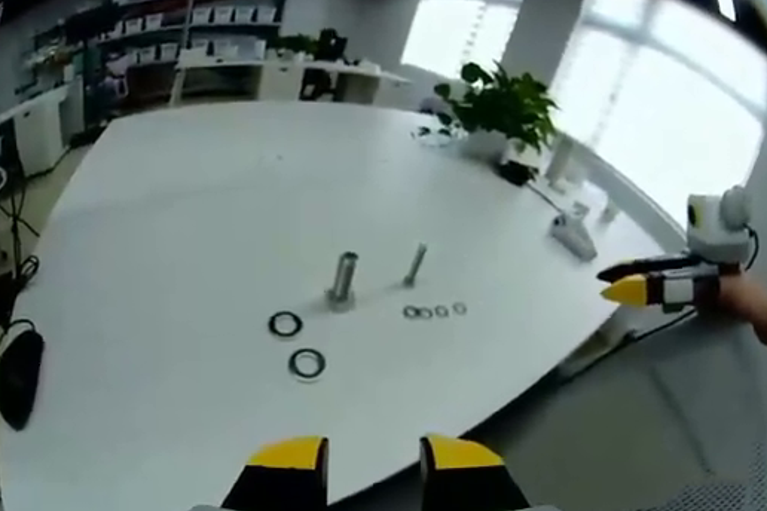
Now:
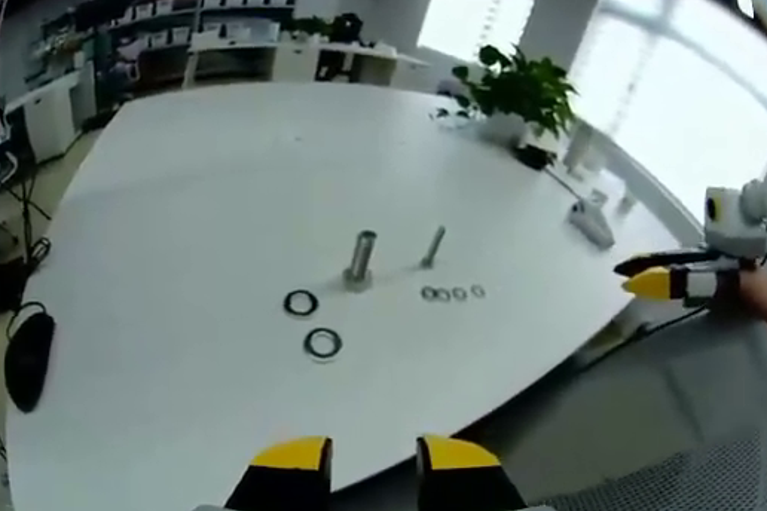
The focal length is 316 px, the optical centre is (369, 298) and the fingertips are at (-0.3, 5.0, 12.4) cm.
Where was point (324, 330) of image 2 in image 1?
[308, 351]
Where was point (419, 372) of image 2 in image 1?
[403, 389]
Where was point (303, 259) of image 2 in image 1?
[287, 278]
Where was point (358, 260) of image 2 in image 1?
[341, 281]
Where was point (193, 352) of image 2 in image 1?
[180, 371]
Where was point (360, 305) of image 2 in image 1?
[343, 325]
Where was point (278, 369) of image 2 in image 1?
[263, 387]
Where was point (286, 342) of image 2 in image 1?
[270, 362]
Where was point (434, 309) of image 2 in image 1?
[416, 327]
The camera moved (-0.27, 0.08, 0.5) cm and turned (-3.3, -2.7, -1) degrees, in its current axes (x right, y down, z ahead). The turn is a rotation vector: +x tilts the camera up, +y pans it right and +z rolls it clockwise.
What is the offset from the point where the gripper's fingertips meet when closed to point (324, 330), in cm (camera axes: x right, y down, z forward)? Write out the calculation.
In image 1: (308, 351)
Lens distortion: small
Without the rotation = (308, 351) rotated by (3.3, 2.7, 1) degrees = (323, 331)
Parallax in x = 323 - 324 = -1 px, too small to triangulate
Estimated depth ≈ 29.8 cm
Right of the camera = (x - centre x) · depth / focal length = (324 - 369) · 29.8 / 316 = -4.2 cm
Down from the camera = (y - centre y) · depth / focal length = (330 - 298) · 29.8 / 316 = 3.0 cm
From the fingertips = (right, down, depth) - fingertips = (-4.2, 3.0, 29.8) - (-0.3, 5.0, 12.4) = (-3.9, -2.0, 17.4) cm
Between the fingers? no
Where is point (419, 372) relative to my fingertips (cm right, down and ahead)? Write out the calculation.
In image 1: (403, 389)
Lens distortion: small
Without the rotation = (403, 389) rotated by (3.3, 2.7, 1) degrees = (416, 371)
Parallax in x = 416 - 419 = -3 px, too small to triangulate
Estimated depth ≈ 29.2 cm
Right of the camera ≈ 4.8 cm
Down from the camera ≈ 6.9 cm
From the fingertips = (right, down, depth) - fingertips = (4.8, 6.9, 29.2) - (-0.3, 5.0, 12.4) = (5.1, 1.9, 16.8) cm
Between the fingers? no
